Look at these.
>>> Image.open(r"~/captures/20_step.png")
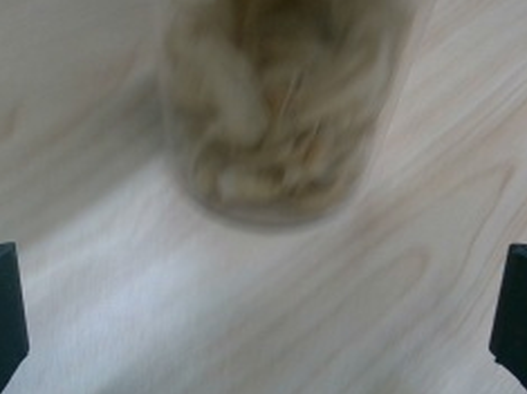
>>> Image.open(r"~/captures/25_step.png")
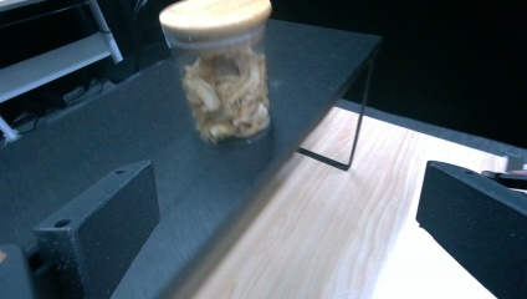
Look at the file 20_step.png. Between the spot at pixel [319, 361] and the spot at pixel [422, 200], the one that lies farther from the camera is the spot at pixel [422, 200].
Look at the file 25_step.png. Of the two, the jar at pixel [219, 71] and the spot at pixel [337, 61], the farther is the spot at pixel [337, 61].
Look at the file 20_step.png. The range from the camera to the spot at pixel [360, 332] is 6in.
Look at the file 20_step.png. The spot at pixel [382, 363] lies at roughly 5in from the camera.
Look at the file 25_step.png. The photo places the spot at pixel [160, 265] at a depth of 6in.
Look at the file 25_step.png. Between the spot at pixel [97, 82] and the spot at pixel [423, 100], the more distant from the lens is the spot at pixel [97, 82].
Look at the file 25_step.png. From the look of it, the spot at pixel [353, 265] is 14in from the camera.
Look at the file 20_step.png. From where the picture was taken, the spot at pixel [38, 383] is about 5in away.
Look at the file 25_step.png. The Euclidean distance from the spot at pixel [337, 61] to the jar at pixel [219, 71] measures 8in.
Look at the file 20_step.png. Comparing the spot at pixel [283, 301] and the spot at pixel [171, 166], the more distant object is the spot at pixel [171, 166].
